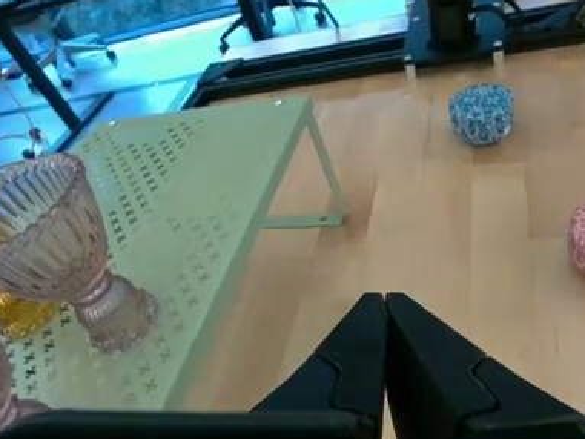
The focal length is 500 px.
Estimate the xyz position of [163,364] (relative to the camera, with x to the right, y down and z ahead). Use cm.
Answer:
(-6.3, 7.1, 24.9)

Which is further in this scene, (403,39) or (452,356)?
(403,39)

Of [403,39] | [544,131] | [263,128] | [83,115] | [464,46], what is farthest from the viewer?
[83,115]

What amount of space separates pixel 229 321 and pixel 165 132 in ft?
0.558

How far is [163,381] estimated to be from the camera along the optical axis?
242 millimetres

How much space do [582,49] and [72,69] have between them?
147.59 inches

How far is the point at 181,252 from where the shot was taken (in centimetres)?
30.6

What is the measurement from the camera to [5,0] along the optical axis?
2.192 m

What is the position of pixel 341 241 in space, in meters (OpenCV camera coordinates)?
(0.046, 0.021, 0.462)

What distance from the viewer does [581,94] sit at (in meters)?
0.499

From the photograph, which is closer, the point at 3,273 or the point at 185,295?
the point at 3,273

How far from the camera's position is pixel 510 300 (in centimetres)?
35.9

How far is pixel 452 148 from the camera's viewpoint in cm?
50.6

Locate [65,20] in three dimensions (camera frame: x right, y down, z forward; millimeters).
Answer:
(-1626, -1430, 3725)

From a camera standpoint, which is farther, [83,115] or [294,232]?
[83,115]

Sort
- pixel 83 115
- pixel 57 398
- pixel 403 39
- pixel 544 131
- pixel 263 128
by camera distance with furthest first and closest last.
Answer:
pixel 83 115 → pixel 403 39 → pixel 544 131 → pixel 263 128 → pixel 57 398

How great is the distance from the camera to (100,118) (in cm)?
309.9

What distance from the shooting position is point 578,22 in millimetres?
552

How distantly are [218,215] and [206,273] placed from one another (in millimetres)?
48

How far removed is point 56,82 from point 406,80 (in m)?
3.512

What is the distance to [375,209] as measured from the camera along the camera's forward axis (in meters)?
0.479

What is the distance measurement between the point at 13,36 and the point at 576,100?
9.736ft

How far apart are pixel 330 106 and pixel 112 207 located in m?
0.354
